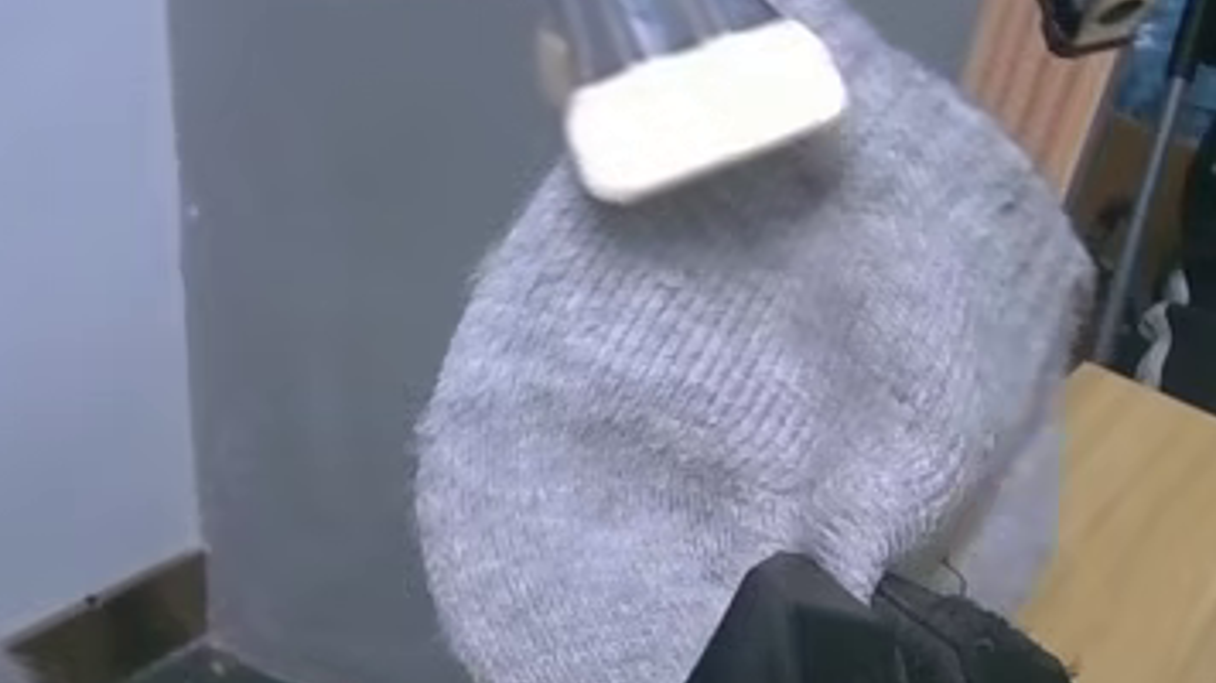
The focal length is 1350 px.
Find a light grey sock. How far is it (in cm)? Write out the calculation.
Pixel: (804, 353)
Edges: (521, 217), (884, 568)
Span in the image = √((884 - 521)² + (568 - 217)²) = 505 px
Physical span ≈ 3.8 cm
Distance from the camera = focal length · physical span / span in the image = 1350 · 3.8 / 505 = 10.2 cm
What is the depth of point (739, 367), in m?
0.102
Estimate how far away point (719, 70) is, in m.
0.102
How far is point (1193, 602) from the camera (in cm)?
44.1
